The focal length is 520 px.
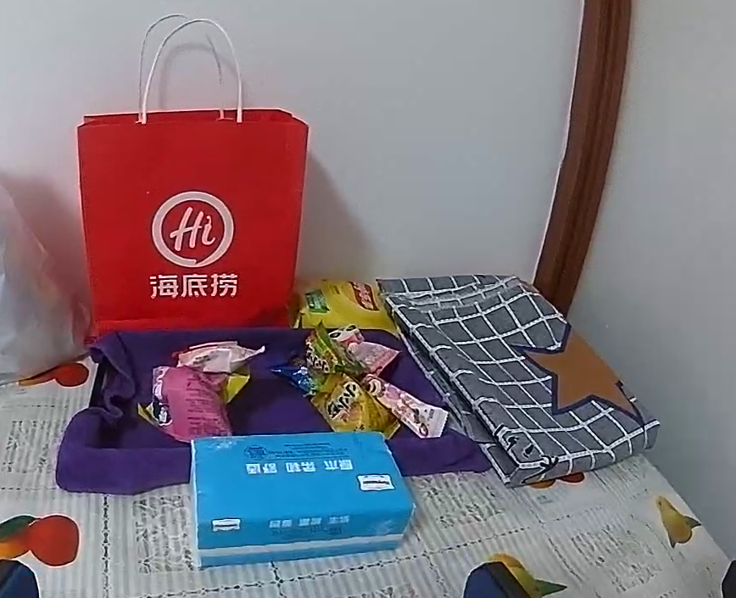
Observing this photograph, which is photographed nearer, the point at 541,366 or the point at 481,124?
the point at 541,366

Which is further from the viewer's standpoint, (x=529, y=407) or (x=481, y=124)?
(x=481, y=124)

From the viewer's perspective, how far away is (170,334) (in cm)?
55.1

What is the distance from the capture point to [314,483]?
1.139 feet

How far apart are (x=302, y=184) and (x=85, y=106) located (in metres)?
0.269

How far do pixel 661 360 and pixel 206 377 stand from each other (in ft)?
2.034

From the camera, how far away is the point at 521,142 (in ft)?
2.475

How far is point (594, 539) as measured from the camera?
16.65 inches

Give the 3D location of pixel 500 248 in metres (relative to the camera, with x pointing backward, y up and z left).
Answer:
(-0.827, 0.086, -0.215)

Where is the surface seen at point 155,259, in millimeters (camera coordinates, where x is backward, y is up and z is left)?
(-520, 47, 220)

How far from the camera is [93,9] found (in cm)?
46.6

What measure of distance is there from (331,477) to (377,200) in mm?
445

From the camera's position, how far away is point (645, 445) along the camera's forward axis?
56.0 centimetres

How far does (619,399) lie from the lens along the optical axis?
1.943ft

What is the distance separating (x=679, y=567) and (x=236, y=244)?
1.850 ft

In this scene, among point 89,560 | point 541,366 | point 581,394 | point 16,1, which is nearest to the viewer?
point 89,560

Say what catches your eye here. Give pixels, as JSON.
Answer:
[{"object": "purple cloth", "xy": [125, 440]}]

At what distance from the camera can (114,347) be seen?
0.510m
